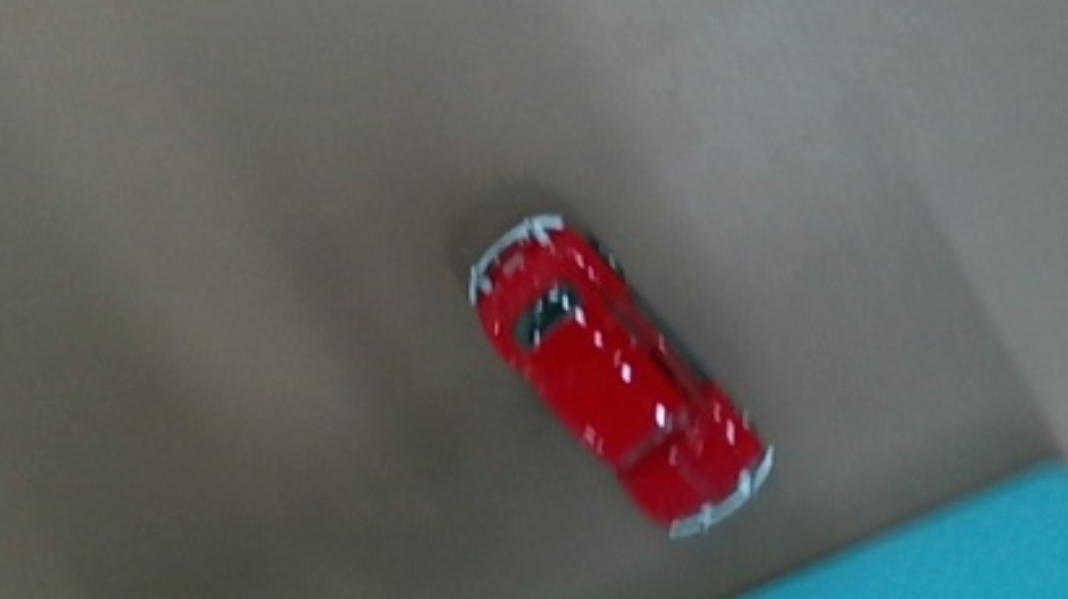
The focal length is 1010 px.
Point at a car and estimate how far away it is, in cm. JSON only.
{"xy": [563, 319], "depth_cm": 30.4}
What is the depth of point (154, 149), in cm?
33.0
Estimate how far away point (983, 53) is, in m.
0.305
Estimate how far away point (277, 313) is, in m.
0.341
